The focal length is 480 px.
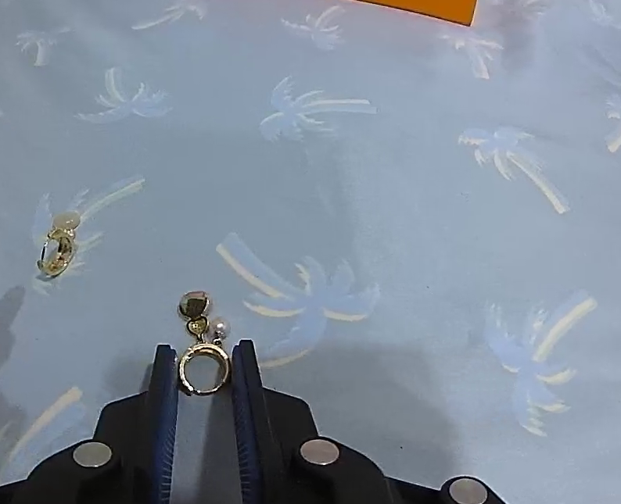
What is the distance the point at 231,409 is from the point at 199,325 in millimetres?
26

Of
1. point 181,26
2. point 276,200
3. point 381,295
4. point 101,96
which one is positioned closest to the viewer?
point 381,295

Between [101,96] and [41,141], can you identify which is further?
[101,96]

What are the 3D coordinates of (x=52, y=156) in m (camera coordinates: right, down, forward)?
(-0.104, -0.040, 0.175)

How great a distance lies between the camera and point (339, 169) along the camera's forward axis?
0.586 ft

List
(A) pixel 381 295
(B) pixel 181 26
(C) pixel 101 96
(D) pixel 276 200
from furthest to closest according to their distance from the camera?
1. (B) pixel 181 26
2. (C) pixel 101 96
3. (D) pixel 276 200
4. (A) pixel 381 295

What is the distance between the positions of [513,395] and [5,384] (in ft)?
0.482

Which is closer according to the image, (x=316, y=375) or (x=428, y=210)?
(x=316, y=375)

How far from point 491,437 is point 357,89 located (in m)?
0.156

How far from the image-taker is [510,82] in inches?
9.03

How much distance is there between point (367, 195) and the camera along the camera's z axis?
0.562ft

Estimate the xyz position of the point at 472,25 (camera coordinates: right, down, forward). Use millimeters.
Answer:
(106, -137, 267)

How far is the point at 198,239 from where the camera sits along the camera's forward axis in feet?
0.506

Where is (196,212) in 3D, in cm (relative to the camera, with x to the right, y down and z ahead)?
(-3.8, -1.3, 16.1)

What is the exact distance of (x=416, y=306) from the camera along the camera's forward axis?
0.144m

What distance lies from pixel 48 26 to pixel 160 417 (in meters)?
0.276

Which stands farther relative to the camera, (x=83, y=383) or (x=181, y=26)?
(x=181, y=26)

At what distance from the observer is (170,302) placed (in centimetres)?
13.9

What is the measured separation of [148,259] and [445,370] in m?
0.097

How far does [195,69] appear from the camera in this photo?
0.712 ft

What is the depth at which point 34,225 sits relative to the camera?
6.00 inches

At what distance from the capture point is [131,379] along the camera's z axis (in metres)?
0.123

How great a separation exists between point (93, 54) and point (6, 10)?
13.4cm
